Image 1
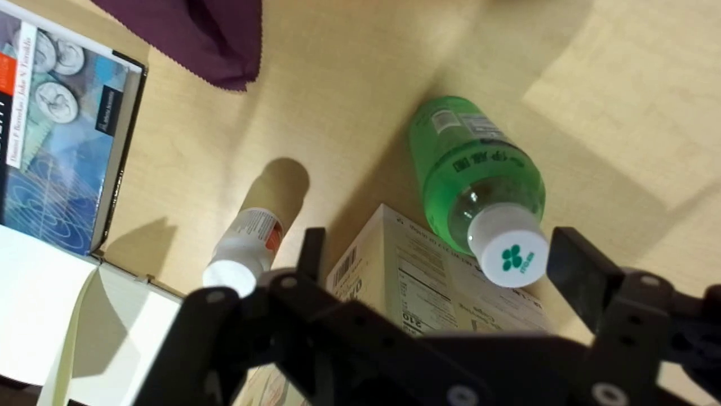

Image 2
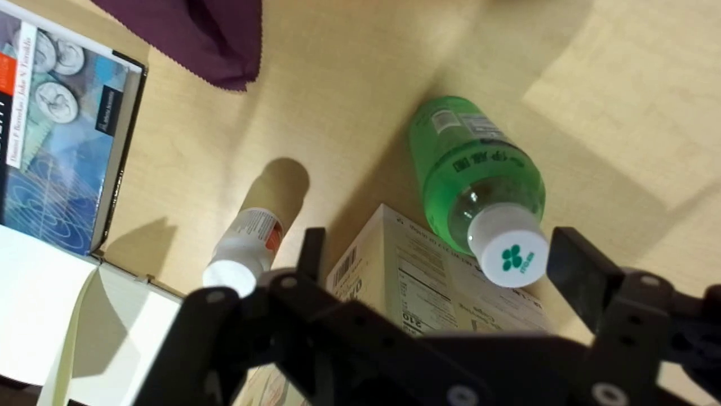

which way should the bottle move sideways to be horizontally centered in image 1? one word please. left
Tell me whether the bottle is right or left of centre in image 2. right
